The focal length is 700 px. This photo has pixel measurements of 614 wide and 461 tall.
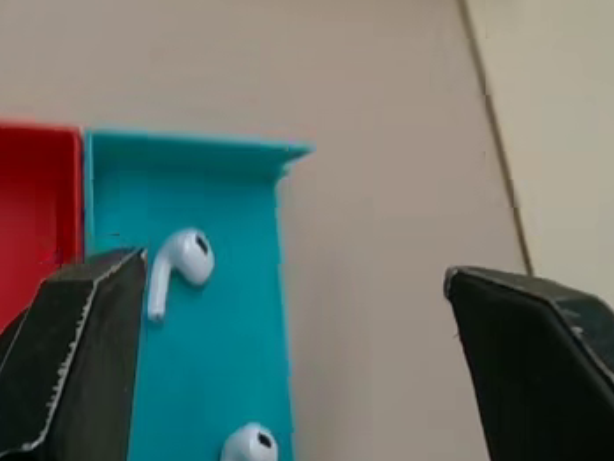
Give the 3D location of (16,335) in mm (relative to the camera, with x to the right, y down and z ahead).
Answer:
(-29, 11, 68)

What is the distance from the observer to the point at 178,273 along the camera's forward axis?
21.4 cm

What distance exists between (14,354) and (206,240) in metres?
0.155

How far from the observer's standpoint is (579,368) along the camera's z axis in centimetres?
7.1

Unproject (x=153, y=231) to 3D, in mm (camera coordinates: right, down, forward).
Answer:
(-48, 0, 212)

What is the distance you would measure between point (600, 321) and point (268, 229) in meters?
0.166

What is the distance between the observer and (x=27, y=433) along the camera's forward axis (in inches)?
2.30

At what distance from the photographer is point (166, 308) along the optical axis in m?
0.209

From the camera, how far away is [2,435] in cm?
5.8

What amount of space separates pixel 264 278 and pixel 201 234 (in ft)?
0.094

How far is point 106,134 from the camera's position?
19.3cm

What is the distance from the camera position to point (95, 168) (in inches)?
7.98

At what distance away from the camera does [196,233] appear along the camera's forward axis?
0.216m
